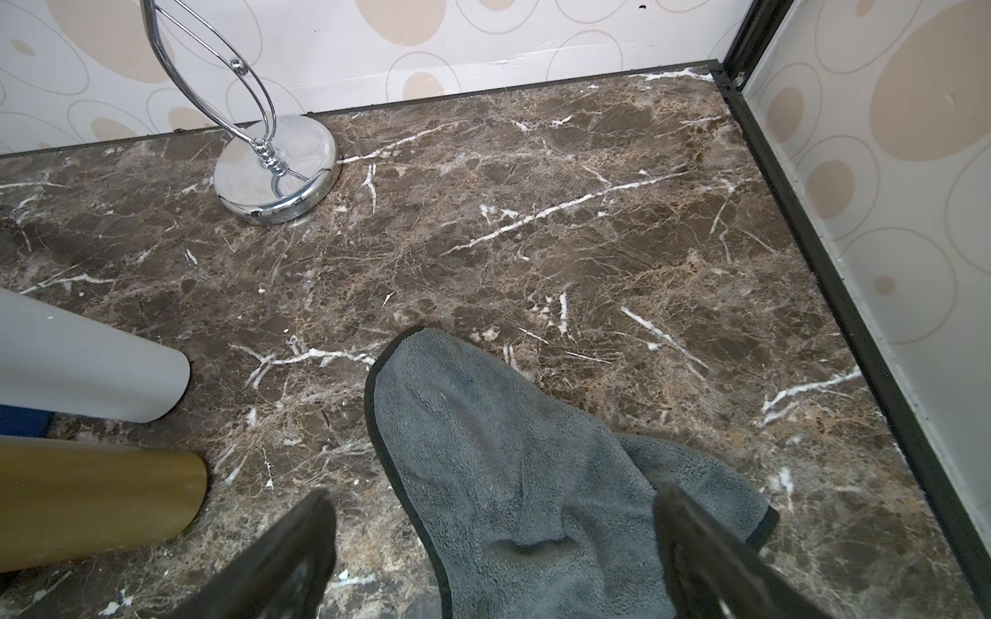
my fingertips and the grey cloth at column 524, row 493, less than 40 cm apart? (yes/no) yes
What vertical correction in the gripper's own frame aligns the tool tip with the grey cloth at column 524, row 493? down 13.4 cm
